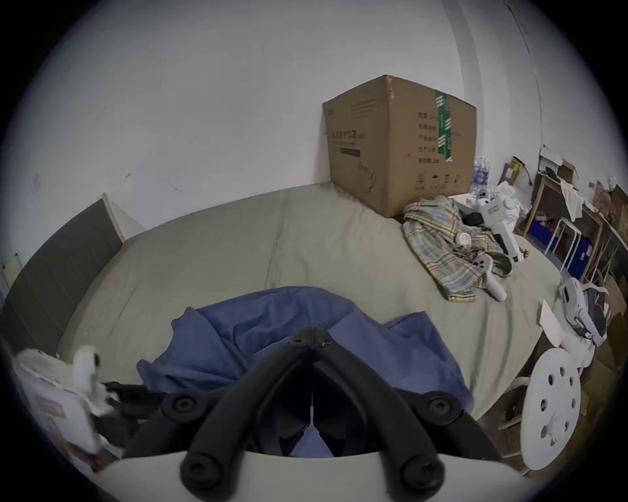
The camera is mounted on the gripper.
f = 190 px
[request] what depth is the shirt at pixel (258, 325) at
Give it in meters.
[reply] About 0.289 m from the camera.
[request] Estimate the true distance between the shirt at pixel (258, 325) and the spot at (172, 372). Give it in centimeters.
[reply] Estimated: 17.3 cm.
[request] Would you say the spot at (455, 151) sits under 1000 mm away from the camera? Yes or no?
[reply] yes
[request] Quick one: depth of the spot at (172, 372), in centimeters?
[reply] Somewhere near 19.1 cm.
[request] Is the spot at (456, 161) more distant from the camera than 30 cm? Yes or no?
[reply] yes
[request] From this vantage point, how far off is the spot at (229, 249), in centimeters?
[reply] Close to 54.3 cm.
